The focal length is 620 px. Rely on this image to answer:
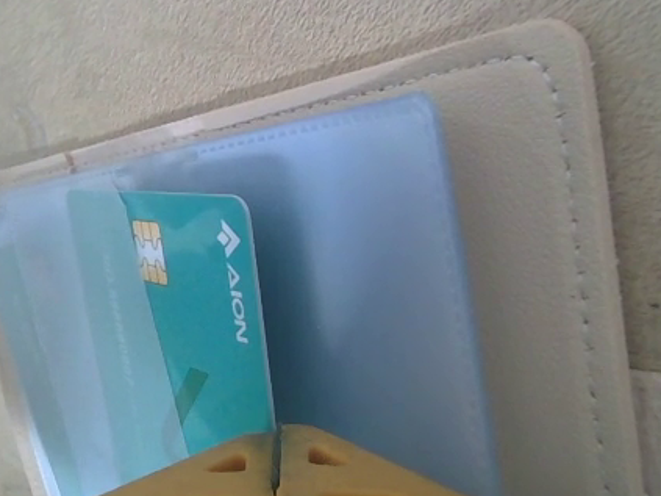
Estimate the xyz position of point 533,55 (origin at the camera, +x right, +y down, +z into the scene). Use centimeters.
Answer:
(2.4, -2.3, 7.4)

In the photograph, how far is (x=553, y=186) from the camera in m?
0.076

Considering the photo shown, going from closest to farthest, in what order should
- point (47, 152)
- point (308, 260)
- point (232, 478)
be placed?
point (232, 478) → point (308, 260) → point (47, 152)

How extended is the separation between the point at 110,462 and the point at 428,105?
11.7 centimetres

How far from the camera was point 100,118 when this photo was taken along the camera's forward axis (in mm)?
122

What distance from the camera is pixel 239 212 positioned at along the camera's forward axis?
0.296ft

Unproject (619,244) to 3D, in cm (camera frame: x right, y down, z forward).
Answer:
(3.3, 0.0, 7.4)

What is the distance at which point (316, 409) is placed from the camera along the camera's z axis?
0.340ft

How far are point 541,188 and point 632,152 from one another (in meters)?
0.011

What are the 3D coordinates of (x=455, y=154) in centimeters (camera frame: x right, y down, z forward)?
(1.6, -1.2, 8.2)

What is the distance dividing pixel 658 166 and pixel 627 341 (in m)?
0.021

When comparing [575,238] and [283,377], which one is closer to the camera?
[575,238]

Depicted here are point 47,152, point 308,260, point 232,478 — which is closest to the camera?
point 232,478

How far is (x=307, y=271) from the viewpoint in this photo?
9.7 centimetres

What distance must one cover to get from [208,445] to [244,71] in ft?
0.213

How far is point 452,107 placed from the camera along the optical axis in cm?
8.1

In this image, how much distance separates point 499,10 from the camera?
0.074 meters

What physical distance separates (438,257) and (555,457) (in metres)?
0.031

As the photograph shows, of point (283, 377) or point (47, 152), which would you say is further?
point (47, 152)

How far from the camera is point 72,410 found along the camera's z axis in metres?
0.153

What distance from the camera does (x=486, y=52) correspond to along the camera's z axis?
3.01 inches
